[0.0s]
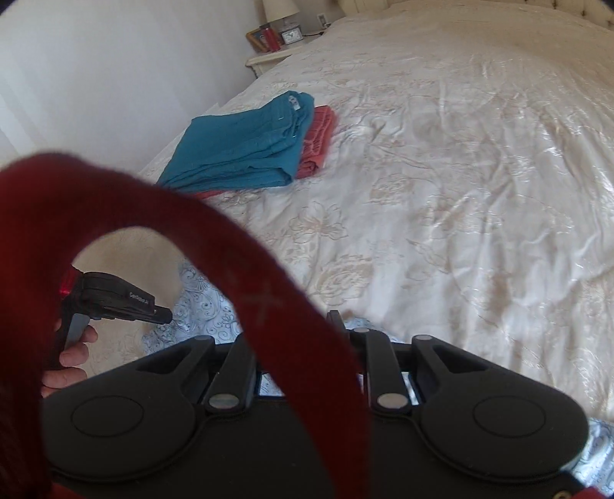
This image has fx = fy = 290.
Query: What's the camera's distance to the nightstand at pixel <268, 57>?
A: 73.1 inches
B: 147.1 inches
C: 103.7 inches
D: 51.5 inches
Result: D
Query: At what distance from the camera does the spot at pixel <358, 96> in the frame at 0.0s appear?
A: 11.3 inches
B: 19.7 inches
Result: B
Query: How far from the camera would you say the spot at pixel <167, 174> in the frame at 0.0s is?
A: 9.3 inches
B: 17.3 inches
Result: B
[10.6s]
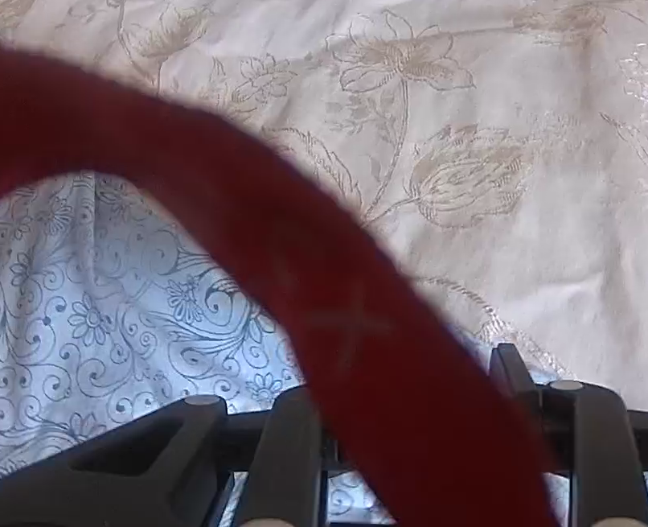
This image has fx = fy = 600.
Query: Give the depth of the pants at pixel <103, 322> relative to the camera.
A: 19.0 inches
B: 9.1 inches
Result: B
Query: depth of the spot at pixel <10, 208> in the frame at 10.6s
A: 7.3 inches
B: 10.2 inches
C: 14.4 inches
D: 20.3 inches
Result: B
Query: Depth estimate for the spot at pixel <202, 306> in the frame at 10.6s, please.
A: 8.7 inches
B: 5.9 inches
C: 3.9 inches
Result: A
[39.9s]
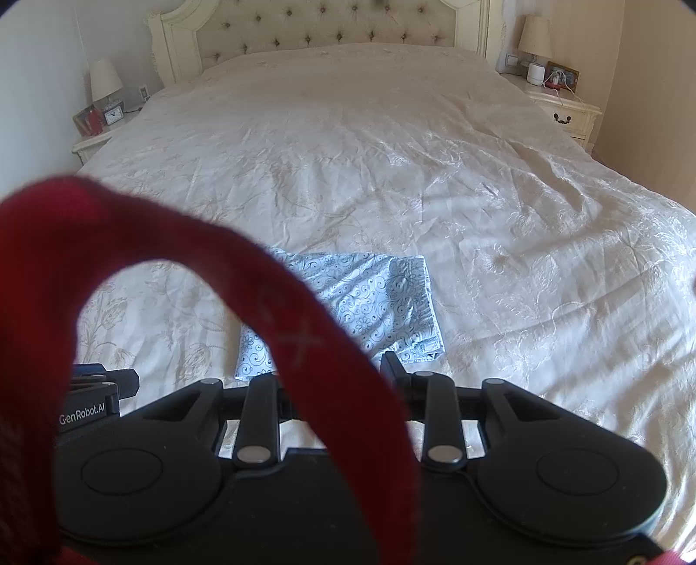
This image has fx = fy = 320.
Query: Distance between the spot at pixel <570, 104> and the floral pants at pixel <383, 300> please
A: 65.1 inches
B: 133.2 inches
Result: A
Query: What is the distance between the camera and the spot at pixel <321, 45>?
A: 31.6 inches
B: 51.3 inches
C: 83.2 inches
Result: B
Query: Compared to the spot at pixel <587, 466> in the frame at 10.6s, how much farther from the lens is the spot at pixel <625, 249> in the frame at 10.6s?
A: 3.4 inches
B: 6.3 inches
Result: B
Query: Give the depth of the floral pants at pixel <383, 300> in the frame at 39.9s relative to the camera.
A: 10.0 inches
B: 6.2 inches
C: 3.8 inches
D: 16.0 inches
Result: D
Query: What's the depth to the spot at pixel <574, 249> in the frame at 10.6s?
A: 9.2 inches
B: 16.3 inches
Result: A
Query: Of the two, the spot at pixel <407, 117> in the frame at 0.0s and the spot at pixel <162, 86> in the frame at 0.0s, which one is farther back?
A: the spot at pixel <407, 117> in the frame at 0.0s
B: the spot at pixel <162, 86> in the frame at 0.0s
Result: B
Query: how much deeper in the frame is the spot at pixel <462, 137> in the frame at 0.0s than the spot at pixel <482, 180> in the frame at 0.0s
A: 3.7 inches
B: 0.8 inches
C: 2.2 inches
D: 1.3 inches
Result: C
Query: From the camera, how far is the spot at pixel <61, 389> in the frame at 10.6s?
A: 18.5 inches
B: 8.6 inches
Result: B
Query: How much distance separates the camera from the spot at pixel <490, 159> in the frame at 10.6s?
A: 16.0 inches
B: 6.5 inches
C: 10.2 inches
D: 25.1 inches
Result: C
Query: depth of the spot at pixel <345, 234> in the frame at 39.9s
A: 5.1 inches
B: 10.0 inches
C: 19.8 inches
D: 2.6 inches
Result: C
